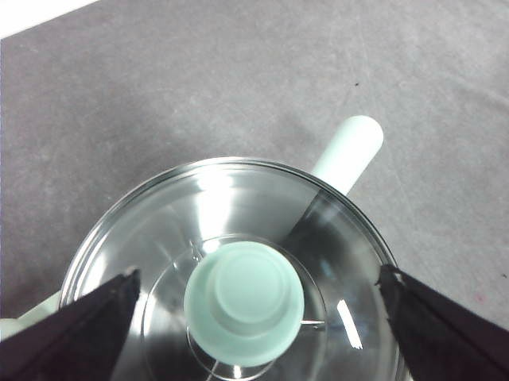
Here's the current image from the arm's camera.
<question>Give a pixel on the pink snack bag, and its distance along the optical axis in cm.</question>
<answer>I don't see the pink snack bag anywhere in the frame.</answer>
<question>If the end effector wanted to touch the knob @ column 244, row 302, how should it shift along each of its own axes? Report lengths in cm.</question>
<answer>About 0.7 centimeters left, 1.0 centimeters down and 0.0 centimeters forward.</answer>
